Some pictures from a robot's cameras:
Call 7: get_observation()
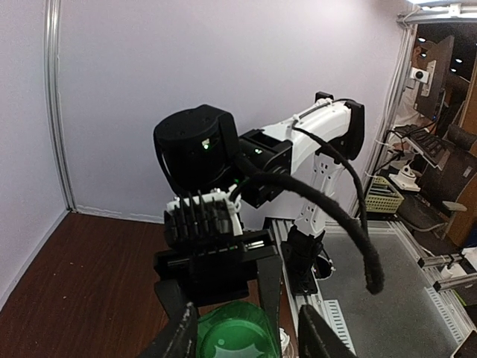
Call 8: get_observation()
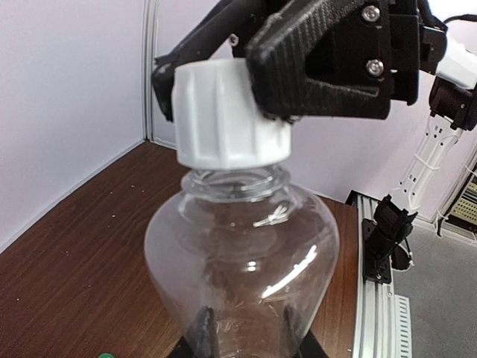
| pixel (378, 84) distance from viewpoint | 7.6 centimeters |
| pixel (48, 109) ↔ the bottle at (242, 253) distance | 60.8 centimeters |
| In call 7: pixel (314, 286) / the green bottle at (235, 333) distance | 56.9 centimeters |
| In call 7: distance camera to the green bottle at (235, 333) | 9.7 centimeters |
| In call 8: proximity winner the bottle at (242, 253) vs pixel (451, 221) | the bottle at (242, 253) |
